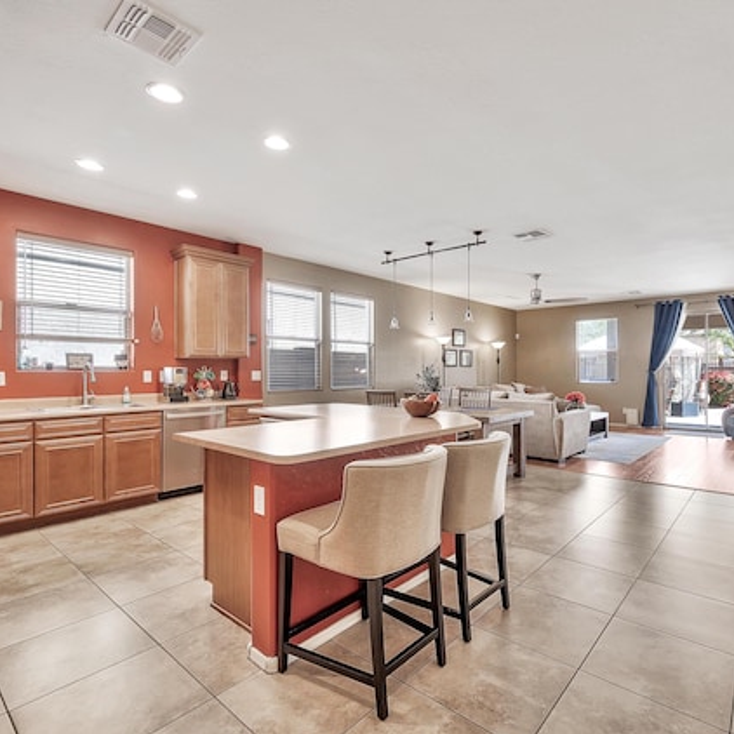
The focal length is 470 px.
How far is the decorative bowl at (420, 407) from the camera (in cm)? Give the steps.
Endpoints: (402, 407), (440, 404)
Real span ≈ 24.4 cm
Apparent span = √((440 - 402)² + (407 - 404)²) = 38 px
Depth = focal length · real span / apparent span = 470 · 24.4 / 38 = 301.8 cm
